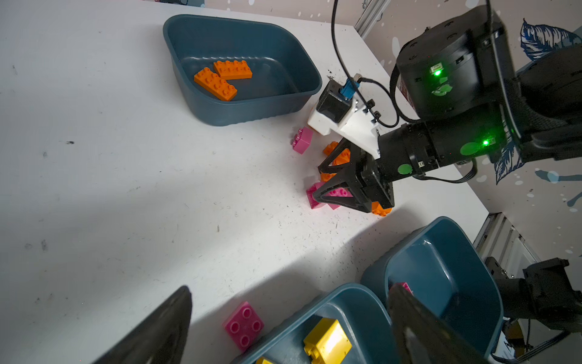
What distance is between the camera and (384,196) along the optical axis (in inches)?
9.39

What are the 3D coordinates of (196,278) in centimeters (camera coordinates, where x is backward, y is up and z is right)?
(-23.3, -10.8, -10.6)

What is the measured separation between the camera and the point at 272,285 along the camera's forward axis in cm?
26.3

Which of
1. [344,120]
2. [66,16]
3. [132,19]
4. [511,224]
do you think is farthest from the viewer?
[511,224]

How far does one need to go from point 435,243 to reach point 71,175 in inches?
22.46

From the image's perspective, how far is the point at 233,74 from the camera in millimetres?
370

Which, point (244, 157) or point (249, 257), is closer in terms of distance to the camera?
point (249, 257)

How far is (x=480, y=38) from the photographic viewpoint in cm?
14.8

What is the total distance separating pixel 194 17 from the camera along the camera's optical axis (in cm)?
30.9

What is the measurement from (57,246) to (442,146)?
39.0 centimetres

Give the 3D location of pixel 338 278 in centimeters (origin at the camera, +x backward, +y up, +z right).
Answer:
(-30.5, -14.0, 7.3)

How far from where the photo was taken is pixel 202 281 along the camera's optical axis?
23.4 cm

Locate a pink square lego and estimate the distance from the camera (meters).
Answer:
(244,326), 0.216 meters

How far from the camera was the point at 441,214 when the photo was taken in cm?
47.9

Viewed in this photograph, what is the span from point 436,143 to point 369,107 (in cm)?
7.5

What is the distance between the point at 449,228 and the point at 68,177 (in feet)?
1.845

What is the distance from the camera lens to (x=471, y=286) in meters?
0.373

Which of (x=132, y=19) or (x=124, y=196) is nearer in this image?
(x=124, y=196)
